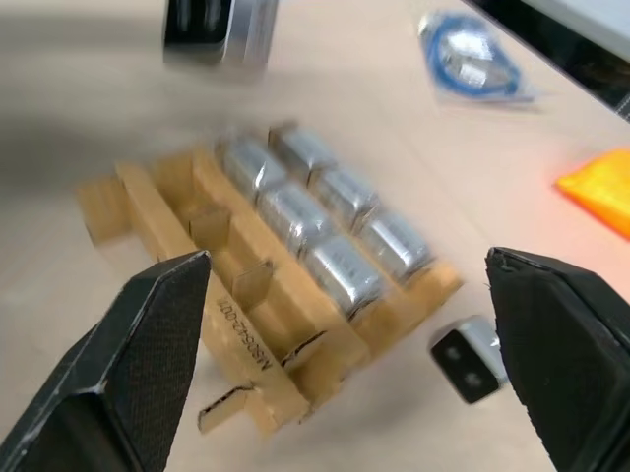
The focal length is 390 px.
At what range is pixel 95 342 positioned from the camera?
6.2 cm

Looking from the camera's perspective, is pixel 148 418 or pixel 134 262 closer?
pixel 148 418

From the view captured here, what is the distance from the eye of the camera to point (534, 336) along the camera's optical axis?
0.254 feet

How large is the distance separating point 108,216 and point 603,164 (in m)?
0.43

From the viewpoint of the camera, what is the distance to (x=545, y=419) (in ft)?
0.24

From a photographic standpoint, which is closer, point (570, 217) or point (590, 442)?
point (590, 442)

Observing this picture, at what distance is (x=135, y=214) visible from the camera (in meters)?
0.23

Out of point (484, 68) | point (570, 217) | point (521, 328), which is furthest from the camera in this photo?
point (484, 68)

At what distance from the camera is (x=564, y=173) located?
1.332 feet

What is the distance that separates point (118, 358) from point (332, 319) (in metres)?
0.15

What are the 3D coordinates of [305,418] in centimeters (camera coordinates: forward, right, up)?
(19.7, -0.2, -9.3)

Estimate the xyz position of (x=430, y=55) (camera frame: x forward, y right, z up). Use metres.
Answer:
(0.480, 0.150, 0.223)

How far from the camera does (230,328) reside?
188mm

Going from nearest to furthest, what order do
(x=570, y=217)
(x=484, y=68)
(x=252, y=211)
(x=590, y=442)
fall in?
1. (x=590, y=442)
2. (x=252, y=211)
3. (x=570, y=217)
4. (x=484, y=68)

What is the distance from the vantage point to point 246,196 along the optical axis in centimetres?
24.3

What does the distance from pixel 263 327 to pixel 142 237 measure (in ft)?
0.31

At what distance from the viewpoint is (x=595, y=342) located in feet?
0.20

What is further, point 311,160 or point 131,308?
point 311,160

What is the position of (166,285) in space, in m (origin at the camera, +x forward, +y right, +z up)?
(0.076, -0.028, -0.010)

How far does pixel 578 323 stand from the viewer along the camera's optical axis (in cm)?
6.5

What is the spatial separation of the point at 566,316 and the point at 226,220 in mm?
194

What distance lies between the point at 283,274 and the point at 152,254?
8.4cm
